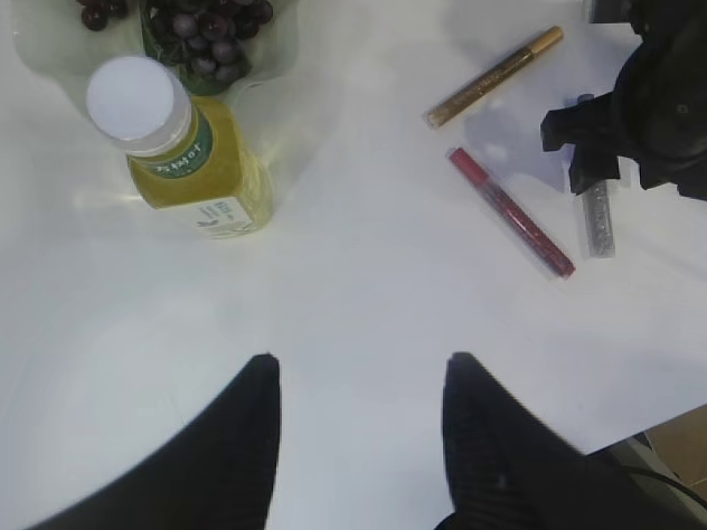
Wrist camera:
From the viewpoint of this photo, the gold glue at (493,75) is 0.435 m away.
From the viewpoint of this photo, the spot at pixel (88,369) is 0.423 m away.
From the viewpoint of this photo, the spot at pixel (495,202) is 0.430 m away.
